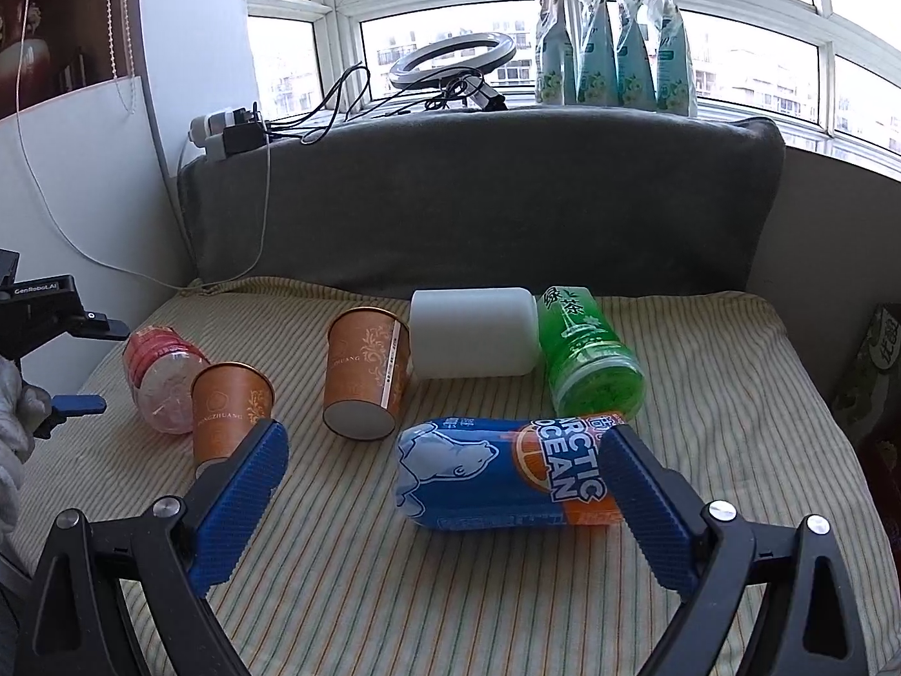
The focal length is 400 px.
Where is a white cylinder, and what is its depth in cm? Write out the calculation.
Position in the image: (464, 334)
Edges: (410, 334), (538, 331)
Apparent span = √((538 − 410)² + (334 − 331)²) = 128 px
Actual span ≈ 9.5 cm
Depth = focal length × actual span ÷ apparent span = 400 × 9.5 ÷ 128 = 29.7 cm
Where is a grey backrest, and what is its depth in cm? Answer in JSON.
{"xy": [604, 199], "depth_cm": 39.5}
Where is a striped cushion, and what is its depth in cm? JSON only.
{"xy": [378, 628], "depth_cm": 16.1}
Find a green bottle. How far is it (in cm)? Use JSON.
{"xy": [593, 374], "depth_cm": 23.2}
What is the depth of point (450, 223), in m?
0.45
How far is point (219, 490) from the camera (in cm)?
7.3
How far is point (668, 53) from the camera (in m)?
0.41
